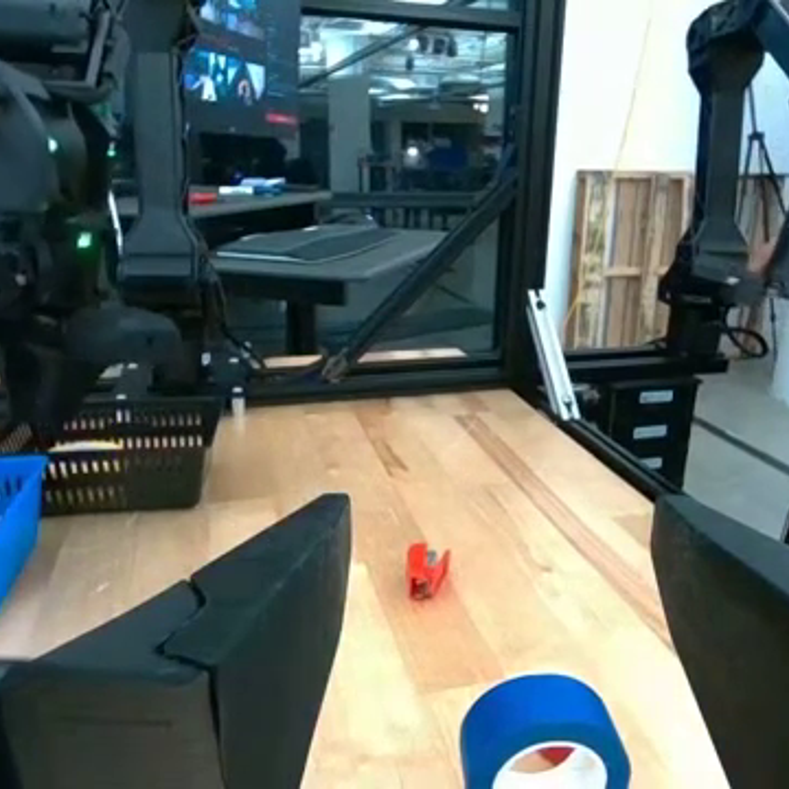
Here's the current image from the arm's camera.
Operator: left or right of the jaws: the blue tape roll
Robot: right
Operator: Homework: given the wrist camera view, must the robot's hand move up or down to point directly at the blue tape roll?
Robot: down
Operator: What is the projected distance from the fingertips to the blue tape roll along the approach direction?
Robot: 11.3 cm
